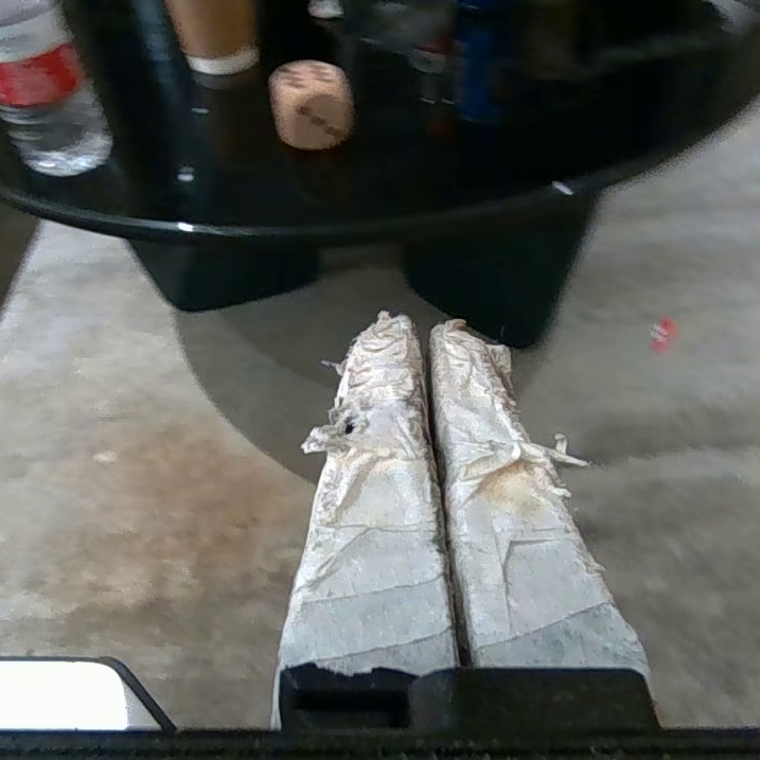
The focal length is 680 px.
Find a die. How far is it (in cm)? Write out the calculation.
Position in the image: (313, 102)
Edge pixels: (305, 59), (318, 150)
Span in the image = sqrt((318 - 305)^2 + (150 - 59)^2) = 92 px
Actual span ≈ 6.9 cm
Depth = focal length * actual span / span in the image = 680 * 6.9 / 92 = 51.0 cm
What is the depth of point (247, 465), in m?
0.867
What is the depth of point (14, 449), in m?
0.916
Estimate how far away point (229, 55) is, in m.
0.626
